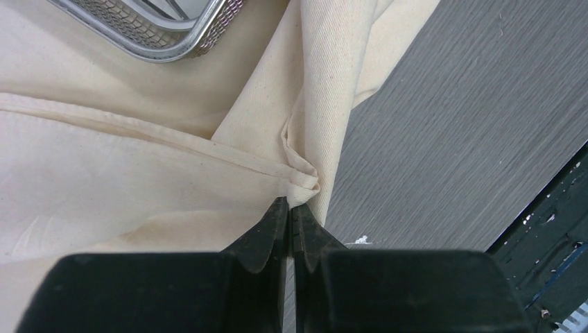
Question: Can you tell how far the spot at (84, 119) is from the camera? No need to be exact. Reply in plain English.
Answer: The distance between the lens and the spot at (84, 119) is 20 cm.

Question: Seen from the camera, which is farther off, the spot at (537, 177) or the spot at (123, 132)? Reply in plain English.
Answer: Of the pair the spot at (537, 177) and the spot at (123, 132), the one farther out is the spot at (537, 177).

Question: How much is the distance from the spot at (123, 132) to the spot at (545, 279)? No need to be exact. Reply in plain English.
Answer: The actual distance between the spot at (123, 132) and the spot at (545, 279) is close to 37 cm.

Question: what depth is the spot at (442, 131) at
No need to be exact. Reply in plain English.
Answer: The distance between the lens and the spot at (442, 131) is 23 cm.

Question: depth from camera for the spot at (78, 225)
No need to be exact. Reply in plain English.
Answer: The spot at (78, 225) sits 22 cm from the camera.

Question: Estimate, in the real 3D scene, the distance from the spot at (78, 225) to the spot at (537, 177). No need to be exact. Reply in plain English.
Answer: The Euclidean distance from the spot at (78, 225) to the spot at (537, 177) measures 37 cm.

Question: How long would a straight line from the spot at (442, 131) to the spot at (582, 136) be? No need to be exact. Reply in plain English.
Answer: Measured point to point, the spot at (442, 131) and the spot at (582, 136) are 12 cm apart.

